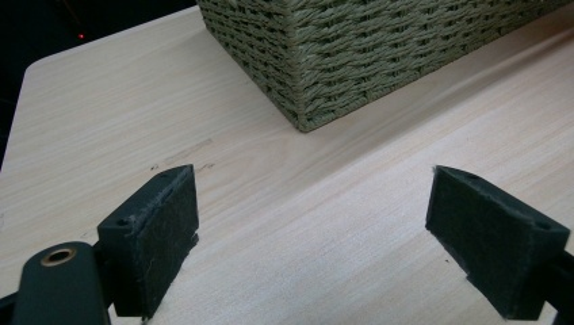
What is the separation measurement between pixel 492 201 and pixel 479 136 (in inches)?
6.15

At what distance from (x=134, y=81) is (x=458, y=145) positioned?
0.32 m

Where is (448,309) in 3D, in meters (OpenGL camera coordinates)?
(0.075, -0.068, -0.136)

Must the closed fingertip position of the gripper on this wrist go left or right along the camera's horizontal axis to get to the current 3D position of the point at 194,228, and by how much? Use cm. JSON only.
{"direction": "left", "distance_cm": 4.2}

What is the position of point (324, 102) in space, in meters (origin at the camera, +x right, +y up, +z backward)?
(0.027, 0.044, -0.215)

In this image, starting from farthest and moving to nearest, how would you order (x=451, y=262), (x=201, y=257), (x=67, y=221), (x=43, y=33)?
1. (x=43, y=33)
2. (x=67, y=221)
3. (x=201, y=257)
4. (x=451, y=262)

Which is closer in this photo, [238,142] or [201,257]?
[201,257]

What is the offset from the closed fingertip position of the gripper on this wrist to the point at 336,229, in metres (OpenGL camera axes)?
(0.019, -0.031, -0.058)

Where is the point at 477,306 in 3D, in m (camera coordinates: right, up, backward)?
(0.088, -0.067, -0.135)

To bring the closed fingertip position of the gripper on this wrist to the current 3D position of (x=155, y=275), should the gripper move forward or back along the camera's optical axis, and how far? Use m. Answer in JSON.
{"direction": "back", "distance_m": 0.039}

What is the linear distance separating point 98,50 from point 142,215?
16.37 inches

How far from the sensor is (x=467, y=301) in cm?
13.7

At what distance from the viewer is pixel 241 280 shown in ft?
0.52

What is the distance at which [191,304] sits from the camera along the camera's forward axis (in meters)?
0.15

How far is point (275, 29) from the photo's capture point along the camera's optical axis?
18.8cm

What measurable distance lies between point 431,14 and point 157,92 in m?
0.26

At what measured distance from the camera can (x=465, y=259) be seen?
80 millimetres

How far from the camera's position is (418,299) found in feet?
0.46

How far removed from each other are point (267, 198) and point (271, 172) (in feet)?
0.07

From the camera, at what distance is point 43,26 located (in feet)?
3.58

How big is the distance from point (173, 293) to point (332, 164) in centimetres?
12.4

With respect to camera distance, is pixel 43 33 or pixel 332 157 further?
pixel 43 33

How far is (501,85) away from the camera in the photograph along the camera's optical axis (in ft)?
0.75

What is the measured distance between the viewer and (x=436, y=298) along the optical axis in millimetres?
140

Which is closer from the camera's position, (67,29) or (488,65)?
(488,65)

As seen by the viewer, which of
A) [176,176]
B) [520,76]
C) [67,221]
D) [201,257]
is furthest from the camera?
[520,76]

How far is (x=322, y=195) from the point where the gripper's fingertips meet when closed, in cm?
7.7
